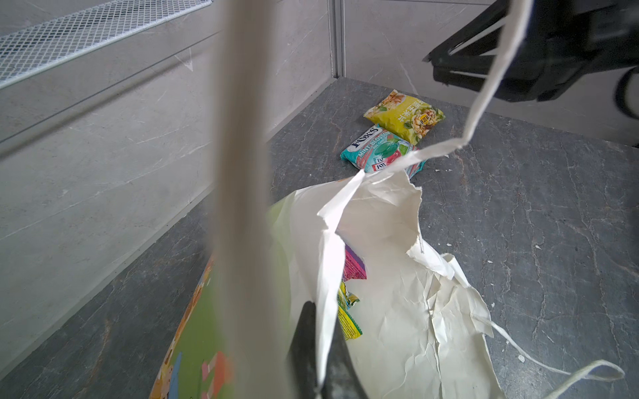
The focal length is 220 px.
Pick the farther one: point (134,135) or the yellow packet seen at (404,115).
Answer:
It would be the yellow packet seen at (404,115).
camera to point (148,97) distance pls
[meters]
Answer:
Roughly 0.364 m from the viewpoint.
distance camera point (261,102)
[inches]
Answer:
It's 21.4 in away.
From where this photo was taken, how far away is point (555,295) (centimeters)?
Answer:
Its depth is about 30.2 cm.
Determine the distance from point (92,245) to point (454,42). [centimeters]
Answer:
That's roughly 56.5 cm.
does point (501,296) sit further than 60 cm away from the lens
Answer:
No
